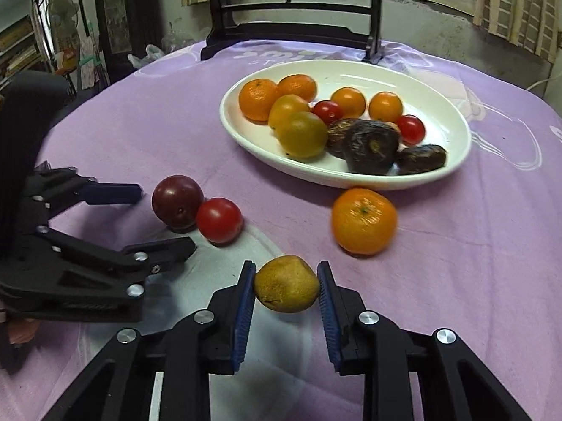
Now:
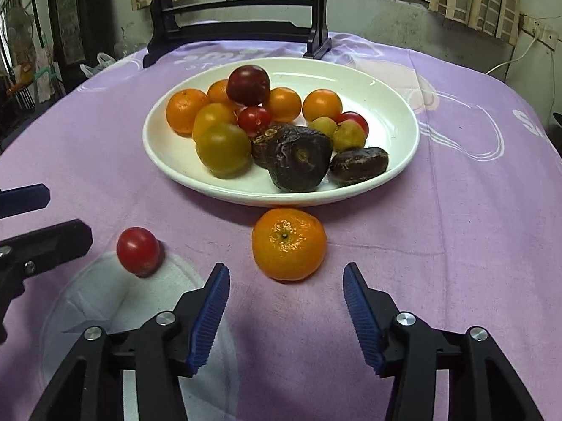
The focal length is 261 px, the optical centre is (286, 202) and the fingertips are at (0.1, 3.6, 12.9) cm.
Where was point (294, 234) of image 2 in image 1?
[374, 210]
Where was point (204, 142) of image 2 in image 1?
[284, 127]
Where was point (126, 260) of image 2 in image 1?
[207, 228]
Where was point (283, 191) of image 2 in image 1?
[356, 176]
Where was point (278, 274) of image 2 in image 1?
[355, 247]
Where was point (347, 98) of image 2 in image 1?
[406, 102]
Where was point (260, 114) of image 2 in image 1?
[333, 108]
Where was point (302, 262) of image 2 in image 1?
[378, 237]
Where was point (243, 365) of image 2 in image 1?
[316, 333]
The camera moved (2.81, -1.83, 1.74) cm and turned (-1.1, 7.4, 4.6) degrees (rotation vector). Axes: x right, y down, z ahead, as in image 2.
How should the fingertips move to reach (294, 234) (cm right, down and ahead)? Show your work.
Same point in image 1: (374, 210)
Lens distortion: too large to triangulate
Depth ≈ 13.9 cm
Right of the camera = (x − centre x) × depth / focal length = (294 − 286) × 13.9 / 261 = 0.4 cm
Down from the camera = (y − centre y) × depth / focal length = (234 − 202) × 13.9 / 261 = 1.7 cm
Offset = (right, down, depth) − fingertips = (0.4, 1.7, 13.9) − (0.1, 3.6, 12.9) = (0.3, -1.9, 1.0) cm
Between the fingers? maybe
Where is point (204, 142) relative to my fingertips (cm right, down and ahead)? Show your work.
Same point in image 1: (284, 127)
Lens distortion: too large to triangulate
Depth ≈ 18.0 cm
Right of the camera ≈ -6.0 cm
Down from the camera ≈ -4.4 cm
Offset = (right, down, depth) − fingertips = (-6.0, -4.4, 18.0) − (0.1, 3.6, 12.9) = (-6.1, -8.0, 5.1) cm
Between the fingers? no
